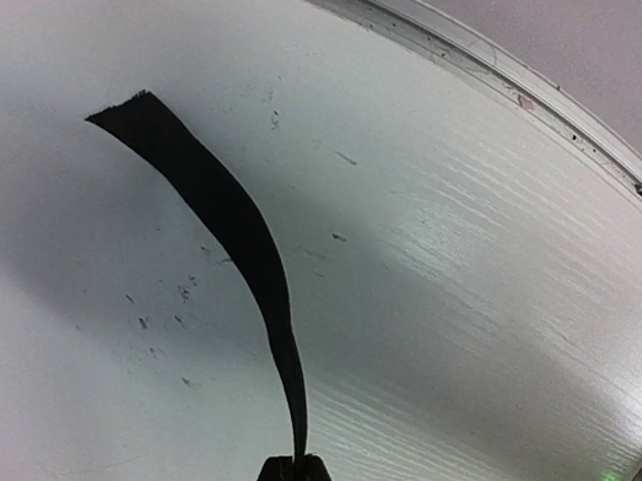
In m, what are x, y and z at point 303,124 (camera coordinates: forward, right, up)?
(0.163, -0.006, 0.046)

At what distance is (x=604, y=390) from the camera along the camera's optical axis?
17.9 centimetres

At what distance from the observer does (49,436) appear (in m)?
0.19

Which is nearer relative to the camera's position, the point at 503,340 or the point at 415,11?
the point at 415,11

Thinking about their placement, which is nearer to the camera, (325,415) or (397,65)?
(397,65)

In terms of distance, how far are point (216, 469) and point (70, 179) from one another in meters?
0.16

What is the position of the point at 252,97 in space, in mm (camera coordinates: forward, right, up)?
(162, -27, 58)

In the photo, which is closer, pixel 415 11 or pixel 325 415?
pixel 415 11

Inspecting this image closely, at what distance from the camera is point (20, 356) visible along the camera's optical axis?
181 mm

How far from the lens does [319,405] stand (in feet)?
0.59

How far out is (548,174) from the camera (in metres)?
0.16

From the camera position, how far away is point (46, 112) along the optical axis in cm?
16.3

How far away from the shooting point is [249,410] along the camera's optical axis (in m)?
0.18

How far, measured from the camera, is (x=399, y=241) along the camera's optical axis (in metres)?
0.17

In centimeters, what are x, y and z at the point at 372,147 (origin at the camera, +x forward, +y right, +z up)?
(16.4, 2.1, 3.7)

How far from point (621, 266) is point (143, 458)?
26.0 centimetres

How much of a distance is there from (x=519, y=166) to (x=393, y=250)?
0.215 feet

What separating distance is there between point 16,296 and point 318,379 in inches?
6.22

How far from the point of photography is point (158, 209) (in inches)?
6.64

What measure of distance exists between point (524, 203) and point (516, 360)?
0.234 ft

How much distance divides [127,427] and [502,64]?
0.803 feet
